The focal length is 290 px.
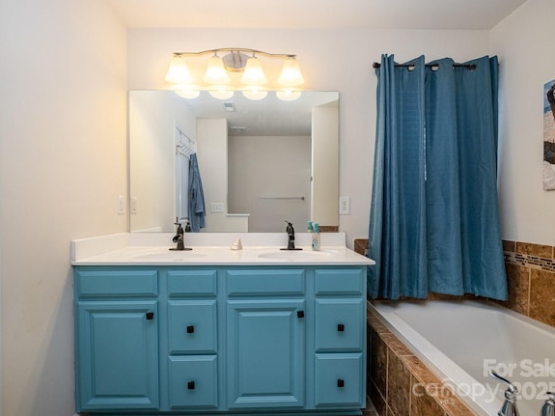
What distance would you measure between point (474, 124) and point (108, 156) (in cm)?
231

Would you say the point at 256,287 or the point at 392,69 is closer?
the point at 256,287

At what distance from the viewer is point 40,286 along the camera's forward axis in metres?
1.25

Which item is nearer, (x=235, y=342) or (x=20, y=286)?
(x=20, y=286)

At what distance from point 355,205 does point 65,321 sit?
1.81 m

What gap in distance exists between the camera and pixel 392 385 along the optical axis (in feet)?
4.59

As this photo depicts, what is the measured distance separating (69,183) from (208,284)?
0.84m

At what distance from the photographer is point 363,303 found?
1.52 m

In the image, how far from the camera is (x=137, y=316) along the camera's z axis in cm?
145

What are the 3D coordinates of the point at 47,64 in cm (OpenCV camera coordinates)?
(-102, -64, 127)

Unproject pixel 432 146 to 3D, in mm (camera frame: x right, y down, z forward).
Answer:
(999, -397, 1865)

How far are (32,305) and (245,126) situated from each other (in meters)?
1.52

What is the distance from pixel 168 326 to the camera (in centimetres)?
146

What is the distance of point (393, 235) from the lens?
1818mm

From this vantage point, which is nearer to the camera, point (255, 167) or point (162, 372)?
point (162, 372)

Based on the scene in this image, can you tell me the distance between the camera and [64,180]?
1365 millimetres

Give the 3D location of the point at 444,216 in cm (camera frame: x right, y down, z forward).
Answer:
(106, 6, 184)

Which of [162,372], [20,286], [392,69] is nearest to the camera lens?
[20,286]

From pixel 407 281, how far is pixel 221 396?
128 cm

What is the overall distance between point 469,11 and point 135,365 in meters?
2.81

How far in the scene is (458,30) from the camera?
2001mm

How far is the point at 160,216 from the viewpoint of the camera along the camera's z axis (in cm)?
199

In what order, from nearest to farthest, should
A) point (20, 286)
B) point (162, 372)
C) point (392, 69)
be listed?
1. point (20, 286)
2. point (162, 372)
3. point (392, 69)
